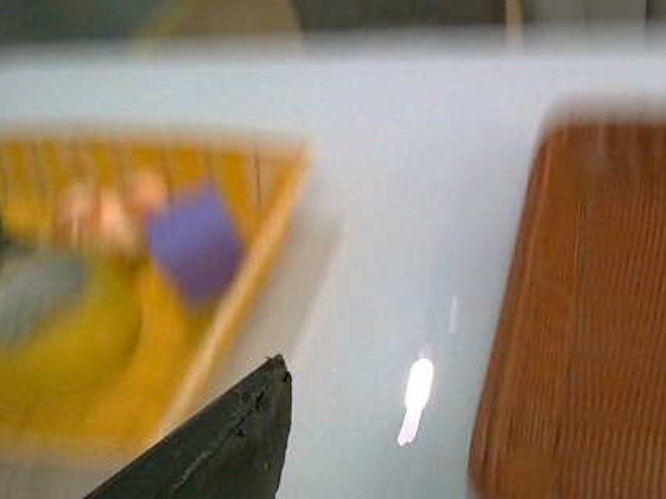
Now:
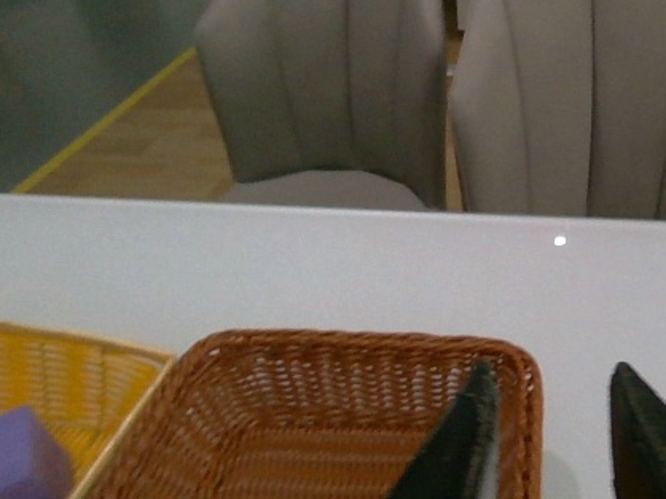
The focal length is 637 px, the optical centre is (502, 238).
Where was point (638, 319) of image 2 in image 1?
out of view
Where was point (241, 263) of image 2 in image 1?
[334, 92]
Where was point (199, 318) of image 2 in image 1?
[309, 133]
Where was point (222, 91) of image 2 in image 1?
out of view
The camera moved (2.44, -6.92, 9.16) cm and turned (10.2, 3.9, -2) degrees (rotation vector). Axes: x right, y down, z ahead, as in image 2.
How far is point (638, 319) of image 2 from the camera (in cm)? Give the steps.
Same point in image 1: out of view, so can't triangulate
Estimated depth: about 56.5 cm
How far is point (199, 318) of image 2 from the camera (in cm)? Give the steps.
Same point in image 1: (309, 133)
Lens distortion: small
Without the rotation = (309, 133) rotated by (-10.2, -3.9, 2) degrees = (266, 239)
Parallax in y = 239 - 318 = -79 px
Pixels from centre = 239 - 238 = 1 px
Depth = (focal length * move down - pixels from centre * move ahead) / parallax = (637 * (-6.92) - 1 * 9.16) / (-79) = (-4408.04 - 9.16) / (-79) = -4417.2 / (-79) = 55.9 cm
